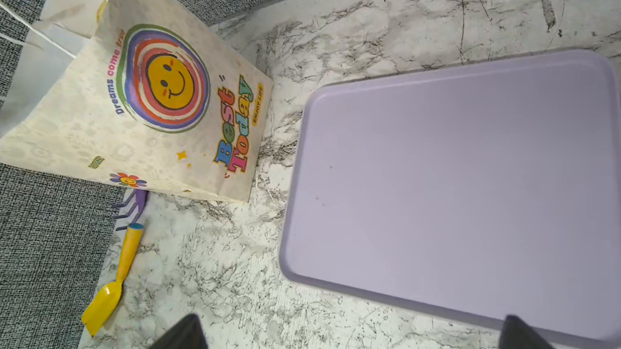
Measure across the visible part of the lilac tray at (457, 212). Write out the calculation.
True size ≈ 27.5 cm
Edges: (440, 69), (462, 320)
Size in the image = √((462 − 440)² + (320 − 69)²) = 252 px
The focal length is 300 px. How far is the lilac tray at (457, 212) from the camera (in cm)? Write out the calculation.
Depth = focal length × true size ÷ size in the image = 300 × 27.5 ÷ 252 = 32.7 cm
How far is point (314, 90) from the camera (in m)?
0.49
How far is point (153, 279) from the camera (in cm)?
55.0
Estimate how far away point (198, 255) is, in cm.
51.2
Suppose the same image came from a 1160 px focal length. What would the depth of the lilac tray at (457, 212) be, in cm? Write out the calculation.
Depth = focal length × true size ÷ size in the image = 1160 × 27.5 ÷ 252 = 126.6 cm
